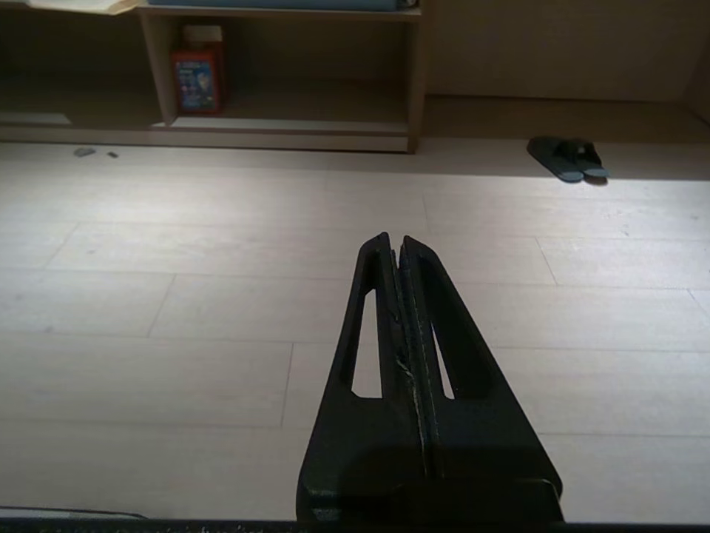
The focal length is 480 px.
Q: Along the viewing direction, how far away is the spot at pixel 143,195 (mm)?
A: Estimated at 1356 millimetres.
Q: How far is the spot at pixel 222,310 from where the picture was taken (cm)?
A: Maybe 102.2 centimetres.
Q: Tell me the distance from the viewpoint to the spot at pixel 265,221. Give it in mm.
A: Roughly 1275 millimetres from the viewpoint.
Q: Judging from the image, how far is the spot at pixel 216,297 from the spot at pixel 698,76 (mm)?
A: I get 2031 millimetres.
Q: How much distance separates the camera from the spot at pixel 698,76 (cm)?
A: It's about 186.6 centimetres away.
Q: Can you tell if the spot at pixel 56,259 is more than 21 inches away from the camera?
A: yes
